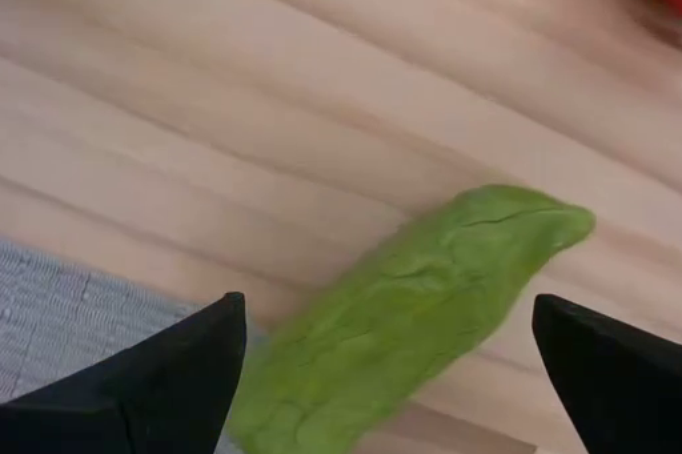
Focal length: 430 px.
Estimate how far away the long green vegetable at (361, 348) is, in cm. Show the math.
Physical span ≈ 13.9 cm
Edge pixels: (241, 448), (548, 195)
Span in the image = √((548 - 241)² + (448 - 195)²) = 398 px
Distance from the camera = focal length · physical span / span in the image = 430 · 13.9 / 398 = 15.0 cm
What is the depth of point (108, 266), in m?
0.148
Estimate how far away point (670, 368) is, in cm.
6.7
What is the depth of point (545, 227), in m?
0.147
